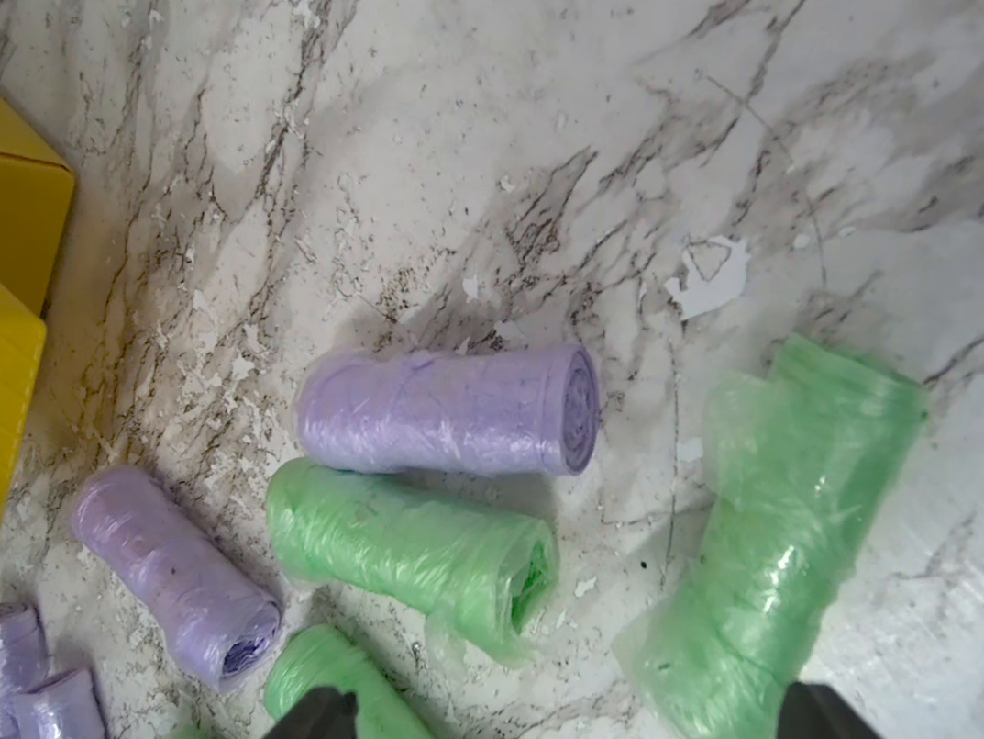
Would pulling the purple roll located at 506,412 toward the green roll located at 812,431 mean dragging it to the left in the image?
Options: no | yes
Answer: no
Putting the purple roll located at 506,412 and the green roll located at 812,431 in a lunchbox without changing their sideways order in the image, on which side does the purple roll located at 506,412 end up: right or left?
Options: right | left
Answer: left
